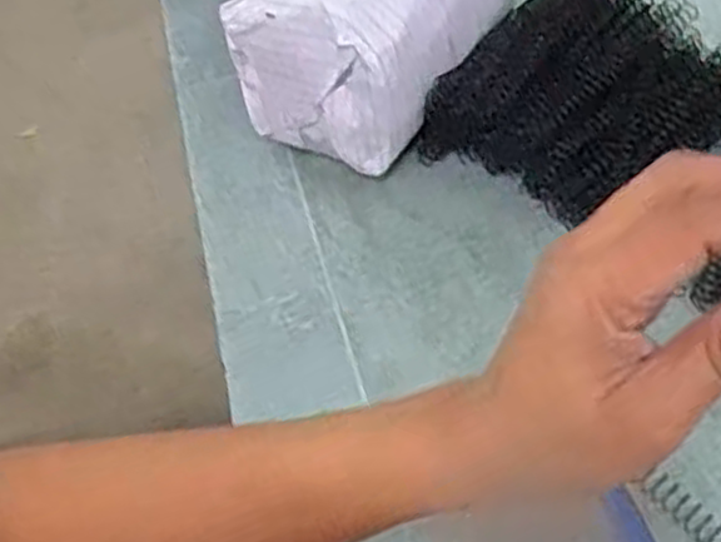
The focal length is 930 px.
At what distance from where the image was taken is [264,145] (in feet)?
2.055

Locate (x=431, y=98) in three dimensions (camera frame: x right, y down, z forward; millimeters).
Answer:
(43, -106, 565)

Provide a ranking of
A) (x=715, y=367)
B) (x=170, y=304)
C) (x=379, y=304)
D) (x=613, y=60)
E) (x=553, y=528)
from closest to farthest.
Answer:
(x=715, y=367) → (x=553, y=528) → (x=379, y=304) → (x=613, y=60) → (x=170, y=304)

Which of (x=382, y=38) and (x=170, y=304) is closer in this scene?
(x=382, y=38)

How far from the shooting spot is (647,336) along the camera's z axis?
0.246 m

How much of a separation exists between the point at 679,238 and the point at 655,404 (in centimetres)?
4.6

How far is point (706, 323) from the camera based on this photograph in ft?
0.789

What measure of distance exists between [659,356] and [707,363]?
0.013m

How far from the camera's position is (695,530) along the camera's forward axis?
385 mm

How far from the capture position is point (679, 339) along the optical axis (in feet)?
0.800

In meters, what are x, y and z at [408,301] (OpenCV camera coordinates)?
(0.026, 0.016, 0.502)

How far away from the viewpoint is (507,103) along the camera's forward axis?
0.556 metres

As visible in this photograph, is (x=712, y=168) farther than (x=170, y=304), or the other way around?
(x=170, y=304)

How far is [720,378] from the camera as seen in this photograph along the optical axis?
0.244m

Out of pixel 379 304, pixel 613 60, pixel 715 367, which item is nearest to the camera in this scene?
pixel 715 367

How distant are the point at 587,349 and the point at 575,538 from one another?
0.532 ft

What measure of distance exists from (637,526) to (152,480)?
0.641ft

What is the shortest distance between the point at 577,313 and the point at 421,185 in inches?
12.66

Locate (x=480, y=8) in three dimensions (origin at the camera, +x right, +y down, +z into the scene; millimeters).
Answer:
(75, -165, 574)

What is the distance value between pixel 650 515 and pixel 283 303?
8.85 inches

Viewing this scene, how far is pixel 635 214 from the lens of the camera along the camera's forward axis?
25.2cm

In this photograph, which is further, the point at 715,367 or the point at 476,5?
the point at 476,5

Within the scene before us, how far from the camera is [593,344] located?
0.251 meters
